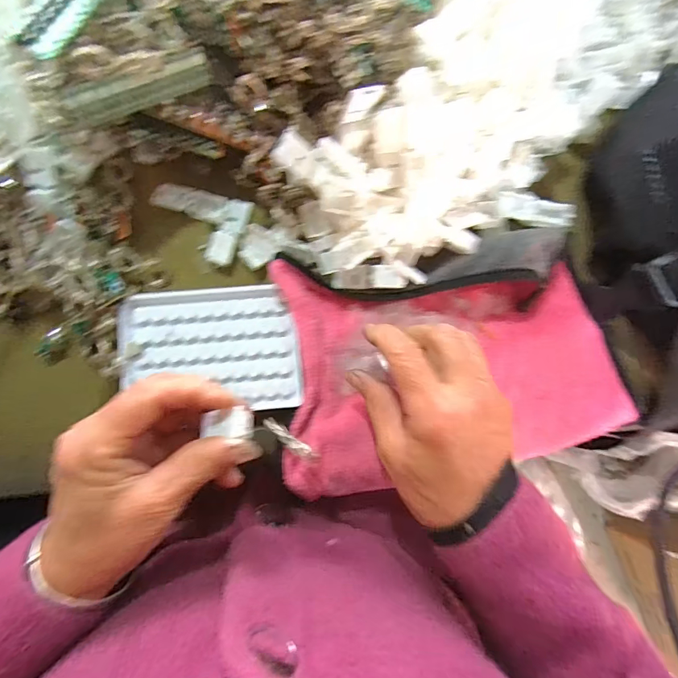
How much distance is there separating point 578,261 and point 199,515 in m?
0.395

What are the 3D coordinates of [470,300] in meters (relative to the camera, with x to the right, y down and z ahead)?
(0.108, -0.032, 0.346)

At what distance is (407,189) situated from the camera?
309mm

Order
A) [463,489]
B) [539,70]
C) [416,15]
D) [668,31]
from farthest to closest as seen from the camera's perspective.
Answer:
[668,31] → [539,70] → [416,15] → [463,489]

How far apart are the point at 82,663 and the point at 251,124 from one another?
33.6cm

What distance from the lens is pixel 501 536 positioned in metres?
0.237

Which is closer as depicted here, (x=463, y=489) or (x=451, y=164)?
(x=463, y=489)

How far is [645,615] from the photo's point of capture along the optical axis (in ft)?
3.415

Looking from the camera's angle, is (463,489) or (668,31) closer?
(463,489)

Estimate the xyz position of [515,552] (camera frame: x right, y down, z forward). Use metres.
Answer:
(0.099, 0.120, 0.236)

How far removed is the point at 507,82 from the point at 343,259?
0.176 metres

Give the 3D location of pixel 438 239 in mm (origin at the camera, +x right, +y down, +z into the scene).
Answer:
(74, -74, 315)

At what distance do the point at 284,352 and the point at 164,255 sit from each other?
12.5 cm

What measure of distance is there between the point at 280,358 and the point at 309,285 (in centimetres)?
6.1

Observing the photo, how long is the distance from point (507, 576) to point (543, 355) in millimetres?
171

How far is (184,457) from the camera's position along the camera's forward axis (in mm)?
241

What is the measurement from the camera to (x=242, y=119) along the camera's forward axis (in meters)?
0.301

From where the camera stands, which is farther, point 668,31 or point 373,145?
point 668,31

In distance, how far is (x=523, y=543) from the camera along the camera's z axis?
238 millimetres

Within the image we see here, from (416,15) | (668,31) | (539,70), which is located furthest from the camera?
(668,31)

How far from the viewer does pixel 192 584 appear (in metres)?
0.262

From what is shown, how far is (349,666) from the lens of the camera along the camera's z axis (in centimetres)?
20.3

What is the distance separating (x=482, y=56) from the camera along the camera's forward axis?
0.982ft
